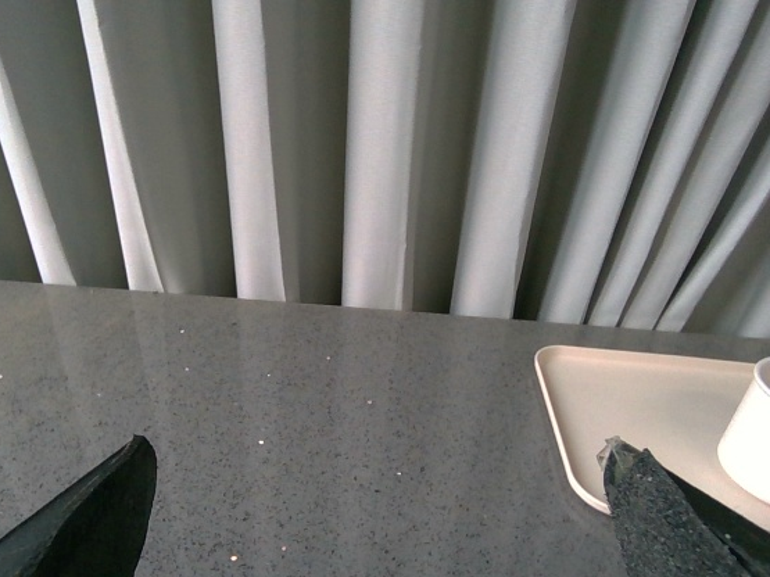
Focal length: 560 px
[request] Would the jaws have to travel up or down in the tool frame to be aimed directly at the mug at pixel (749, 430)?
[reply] down
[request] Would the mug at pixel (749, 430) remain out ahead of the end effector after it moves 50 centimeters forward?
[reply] no
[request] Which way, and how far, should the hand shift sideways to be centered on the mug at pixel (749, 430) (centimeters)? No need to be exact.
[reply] right: 30 centimeters
